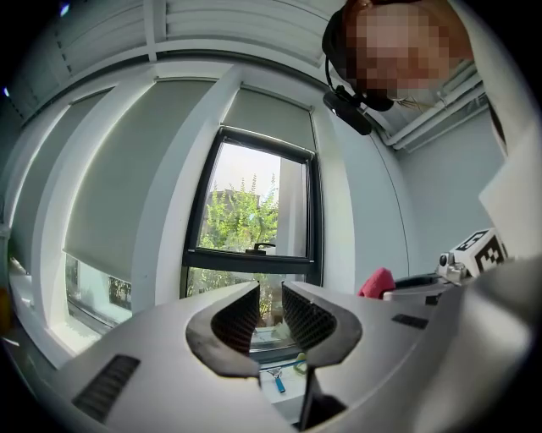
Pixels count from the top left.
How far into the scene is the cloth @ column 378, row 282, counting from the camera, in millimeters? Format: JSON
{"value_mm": 134}
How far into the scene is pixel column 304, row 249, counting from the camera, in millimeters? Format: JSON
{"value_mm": 806}
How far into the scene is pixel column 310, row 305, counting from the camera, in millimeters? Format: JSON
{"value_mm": 66}
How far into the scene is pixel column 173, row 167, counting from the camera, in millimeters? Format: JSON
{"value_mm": 353}
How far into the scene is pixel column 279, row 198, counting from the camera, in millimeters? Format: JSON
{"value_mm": 923}
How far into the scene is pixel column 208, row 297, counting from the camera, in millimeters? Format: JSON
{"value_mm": 69}
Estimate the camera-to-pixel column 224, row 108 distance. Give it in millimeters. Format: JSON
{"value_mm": 680}
